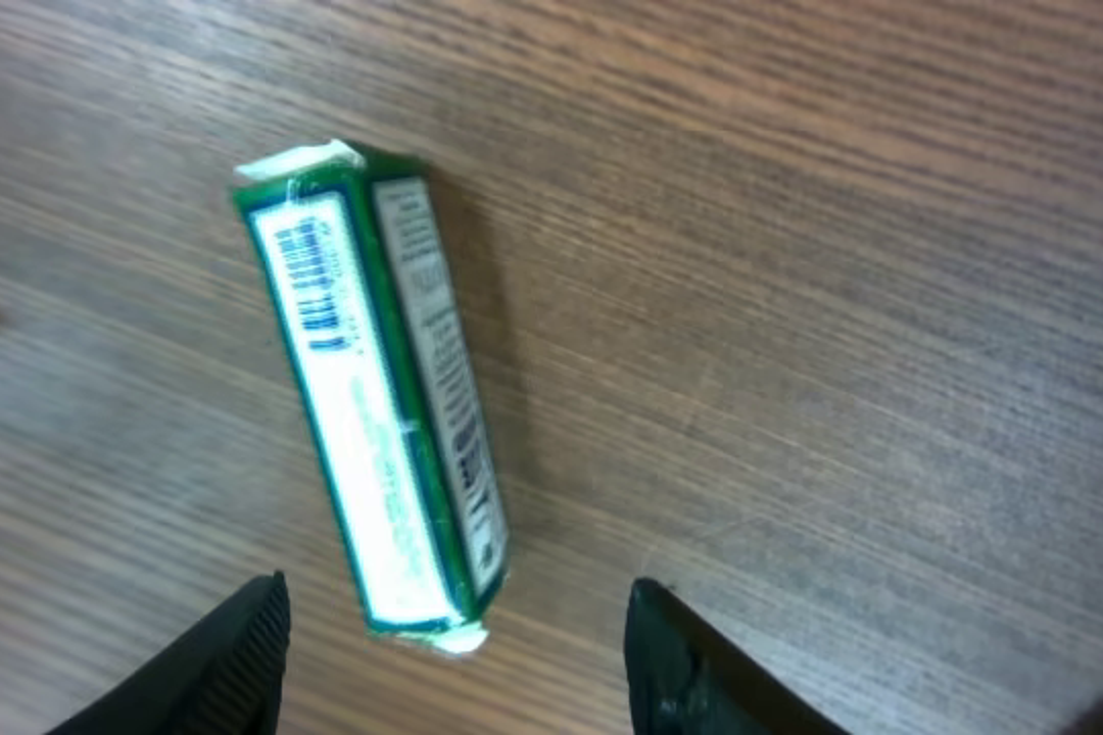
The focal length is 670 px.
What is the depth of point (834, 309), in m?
0.134
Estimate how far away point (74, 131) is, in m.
0.152
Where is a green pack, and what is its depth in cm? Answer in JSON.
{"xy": [331, 201], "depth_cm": 11.2}
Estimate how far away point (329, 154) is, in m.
0.113
